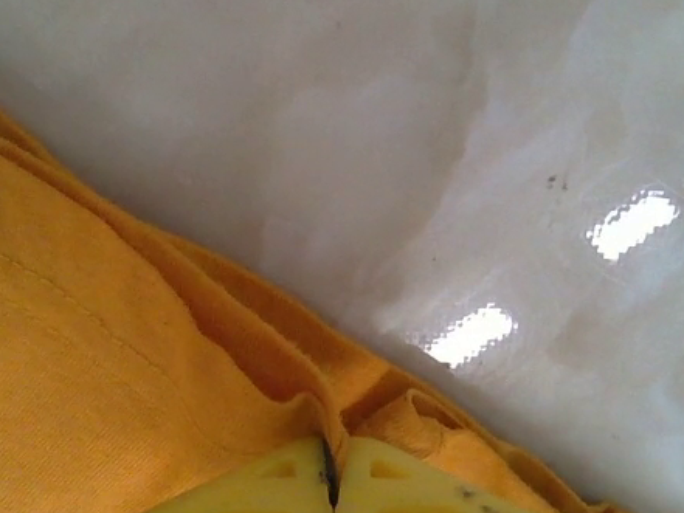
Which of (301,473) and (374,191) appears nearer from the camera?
(301,473)

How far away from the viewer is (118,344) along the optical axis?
4.04 inches

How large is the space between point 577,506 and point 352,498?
68mm

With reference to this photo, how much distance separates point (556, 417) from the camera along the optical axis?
120 millimetres

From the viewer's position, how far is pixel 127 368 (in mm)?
104

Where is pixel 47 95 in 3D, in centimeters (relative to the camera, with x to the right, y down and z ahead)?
(-4.7, -2.5, 9.4)

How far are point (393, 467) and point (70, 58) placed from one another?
0.252 ft

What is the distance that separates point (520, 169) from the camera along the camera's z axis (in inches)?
3.96

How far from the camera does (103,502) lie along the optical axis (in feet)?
0.374

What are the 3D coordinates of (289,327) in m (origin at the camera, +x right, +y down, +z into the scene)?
(-0.009, 0.012, 0.105)

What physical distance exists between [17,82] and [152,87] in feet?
0.070

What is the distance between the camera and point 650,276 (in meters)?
0.109

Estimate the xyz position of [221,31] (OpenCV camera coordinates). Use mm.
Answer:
(-18, -34, 91)

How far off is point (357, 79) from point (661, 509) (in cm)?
11.0

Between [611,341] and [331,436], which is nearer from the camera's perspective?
[331,436]

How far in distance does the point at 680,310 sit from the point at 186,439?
0.300 ft

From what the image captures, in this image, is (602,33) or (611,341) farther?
(611,341)

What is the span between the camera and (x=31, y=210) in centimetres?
9.4

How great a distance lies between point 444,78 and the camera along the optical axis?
0.310ft

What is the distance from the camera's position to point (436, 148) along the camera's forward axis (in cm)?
9.9

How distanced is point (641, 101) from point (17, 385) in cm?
11.5
